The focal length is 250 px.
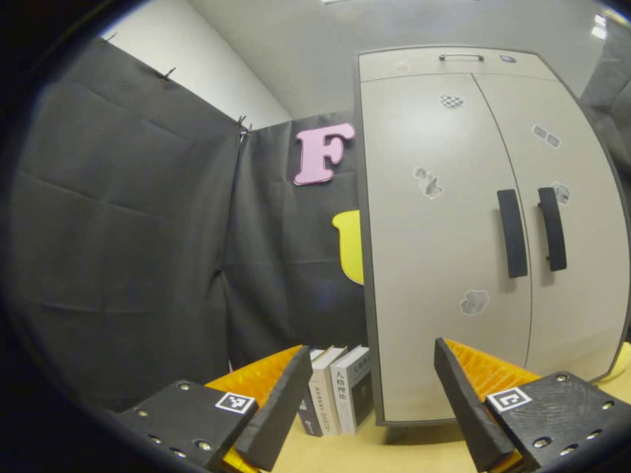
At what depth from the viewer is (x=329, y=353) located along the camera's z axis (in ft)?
2.00

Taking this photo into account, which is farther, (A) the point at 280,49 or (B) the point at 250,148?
(A) the point at 280,49

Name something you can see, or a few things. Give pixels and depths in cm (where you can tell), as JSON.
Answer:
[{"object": "tall grey double-door shoe cabinet", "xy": [432, 253], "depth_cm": 35.0}, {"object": "wooden tabletop", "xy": [402, 458]}, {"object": "small handle", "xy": [460, 56], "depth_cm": 36.3}]

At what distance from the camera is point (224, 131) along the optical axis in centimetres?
119.6

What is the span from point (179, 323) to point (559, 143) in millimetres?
1309

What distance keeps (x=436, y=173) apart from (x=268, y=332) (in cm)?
104.2

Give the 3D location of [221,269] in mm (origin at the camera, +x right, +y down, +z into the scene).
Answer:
(-468, 183, 1126)

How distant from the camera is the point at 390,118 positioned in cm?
41.6

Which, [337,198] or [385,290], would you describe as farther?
[337,198]

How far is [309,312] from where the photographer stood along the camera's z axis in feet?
3.35

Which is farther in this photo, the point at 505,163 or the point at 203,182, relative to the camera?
the point at 203,182

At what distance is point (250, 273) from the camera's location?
3.678 feet

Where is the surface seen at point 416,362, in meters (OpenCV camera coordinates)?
(0.155, 0.244, 0.332)

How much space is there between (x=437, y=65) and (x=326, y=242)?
2.795ft

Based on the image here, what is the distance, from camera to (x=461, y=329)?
1.017 feet

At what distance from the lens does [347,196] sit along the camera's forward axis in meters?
1.06

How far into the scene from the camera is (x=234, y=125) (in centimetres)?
127.0

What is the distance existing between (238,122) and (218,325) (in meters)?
1.27
